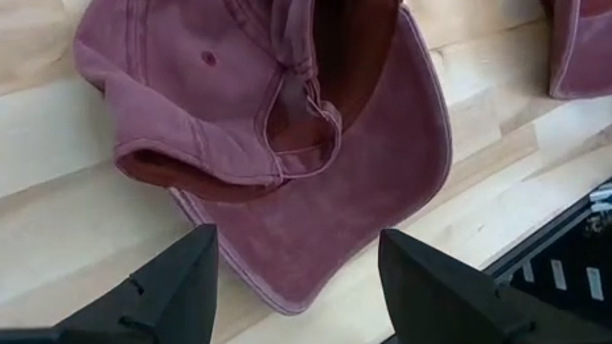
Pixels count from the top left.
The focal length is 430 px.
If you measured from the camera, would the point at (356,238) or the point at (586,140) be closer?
point at (356,238)
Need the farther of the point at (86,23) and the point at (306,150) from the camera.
point at (306,150)
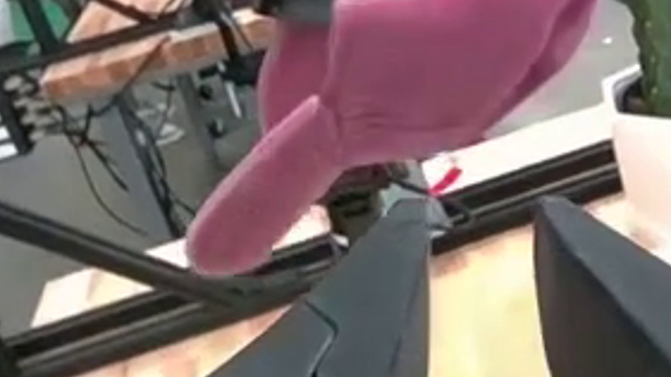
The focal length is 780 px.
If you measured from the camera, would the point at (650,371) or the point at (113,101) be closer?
point at (650,371)
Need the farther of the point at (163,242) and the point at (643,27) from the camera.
point at (163,242)
